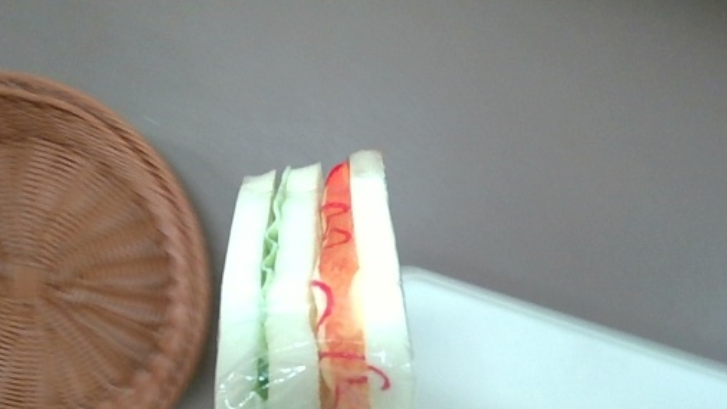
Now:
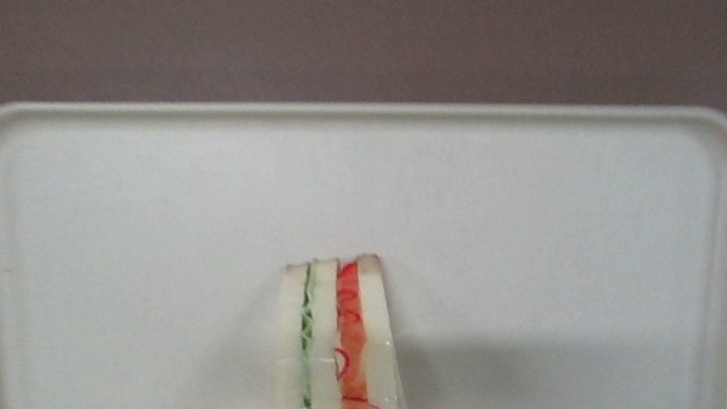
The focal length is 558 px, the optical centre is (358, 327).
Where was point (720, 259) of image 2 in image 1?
out of view
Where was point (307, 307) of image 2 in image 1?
moved
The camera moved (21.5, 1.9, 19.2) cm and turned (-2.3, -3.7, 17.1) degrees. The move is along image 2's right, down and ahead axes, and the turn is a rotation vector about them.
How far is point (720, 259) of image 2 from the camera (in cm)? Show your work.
Match in image 1: out of view, so can't triangulate
Depth by eye ≈ 28.3 cm
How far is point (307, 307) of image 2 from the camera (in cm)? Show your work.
Match in image 1: it moved, so can't triangulate
Depth by eye ≈ 25.3 cm
